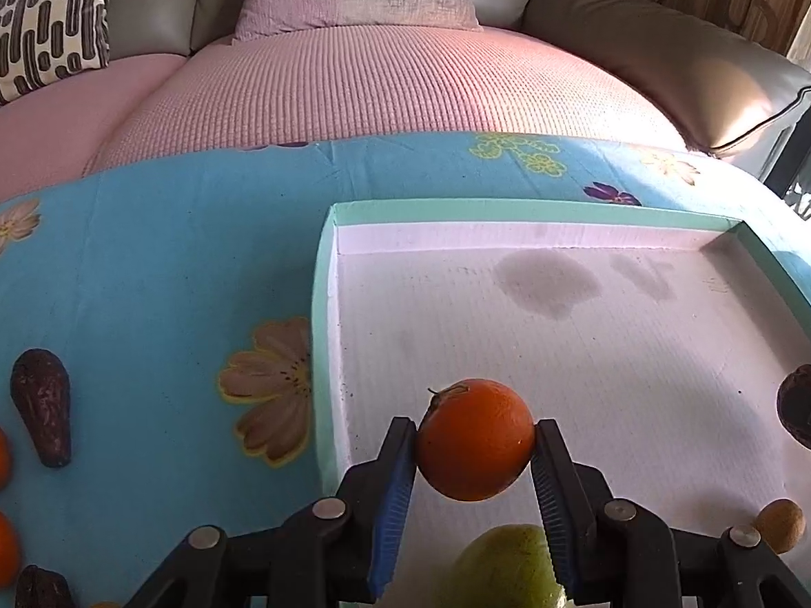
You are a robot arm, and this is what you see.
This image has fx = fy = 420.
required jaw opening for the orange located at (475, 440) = 0.031 metres.
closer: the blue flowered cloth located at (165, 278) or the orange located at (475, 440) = The orange.
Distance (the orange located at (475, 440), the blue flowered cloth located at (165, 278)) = 0.189 metres.
